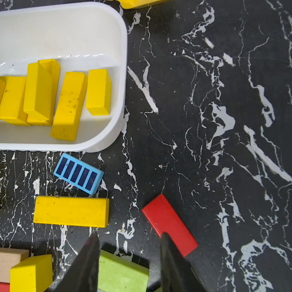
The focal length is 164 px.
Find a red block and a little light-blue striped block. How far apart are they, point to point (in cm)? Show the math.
Red block: at (169, 223), depth ≈ 17.7 cm
Little light-blue striped block: at (78, 173), depth ≈ 20.3 cm
Gap in the image plane ≈ 11.5 cm
Depth gap = 20.3 − 17.7 = 2.6 cm
Total distance = √(gap in the image plane² + depth gap²) = √(11.5² + 2.6²) = 11.8 cm
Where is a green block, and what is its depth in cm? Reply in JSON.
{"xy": [122, 274], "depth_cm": 17.3}
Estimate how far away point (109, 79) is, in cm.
22.0
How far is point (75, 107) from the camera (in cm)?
21.8
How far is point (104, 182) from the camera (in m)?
0.211
